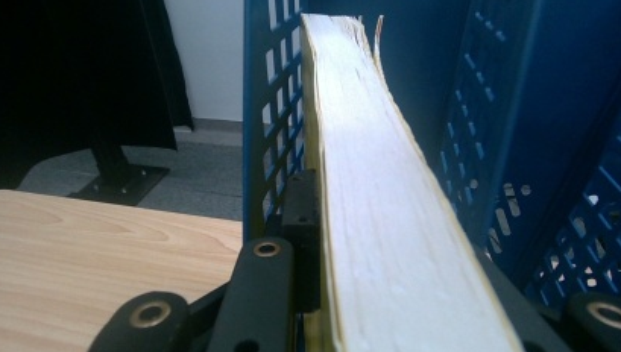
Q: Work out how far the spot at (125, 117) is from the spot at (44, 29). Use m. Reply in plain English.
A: Measured point to point, the spot at (125, 117) and the spot at (44, 29) are 0.380 m apart.
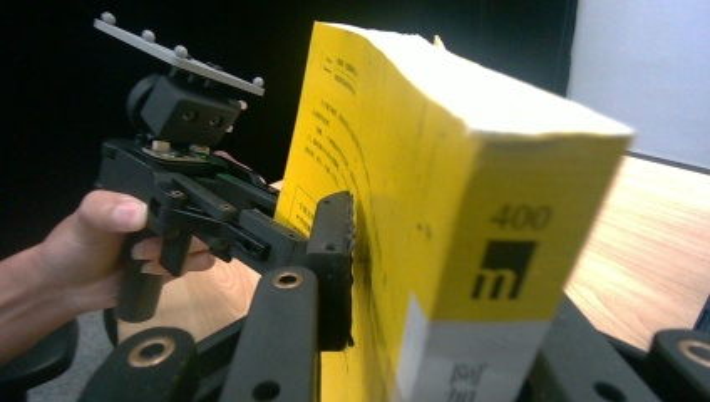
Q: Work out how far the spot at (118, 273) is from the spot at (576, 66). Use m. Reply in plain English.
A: Measured point to point, the spot at (118, 273) and the spot at (576, 66) are 2.025 m apart.
